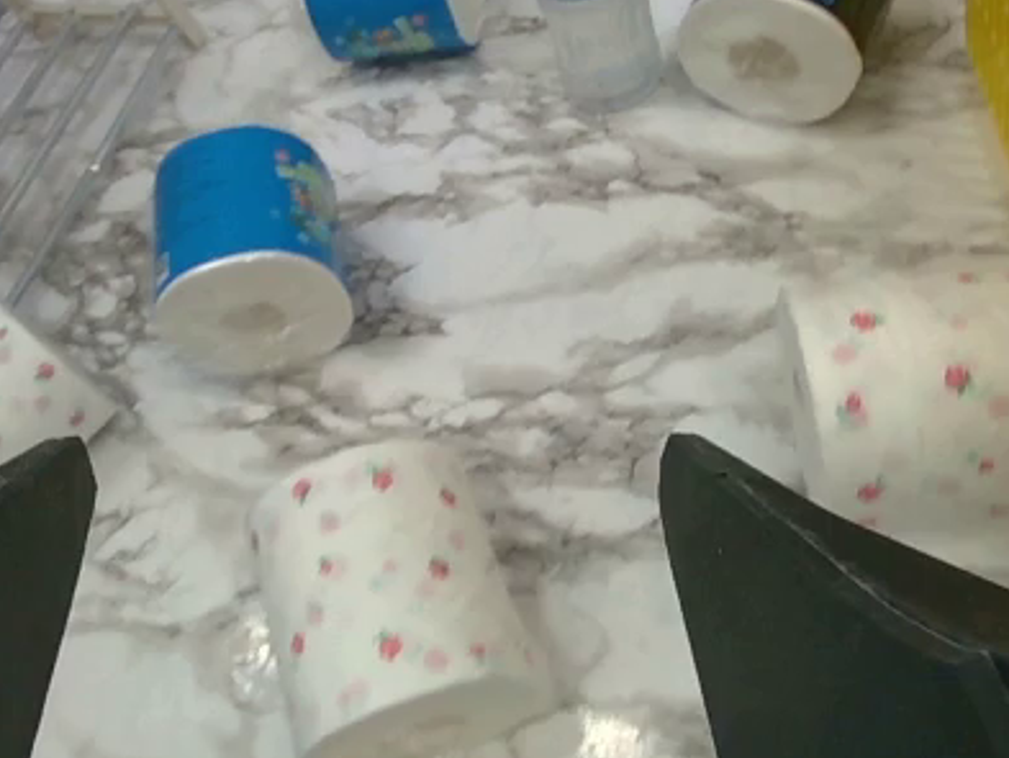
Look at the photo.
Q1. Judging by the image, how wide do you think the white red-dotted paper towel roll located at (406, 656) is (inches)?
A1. 4.0 inches.

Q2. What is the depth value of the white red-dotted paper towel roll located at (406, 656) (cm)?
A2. 39.5 centimeters.

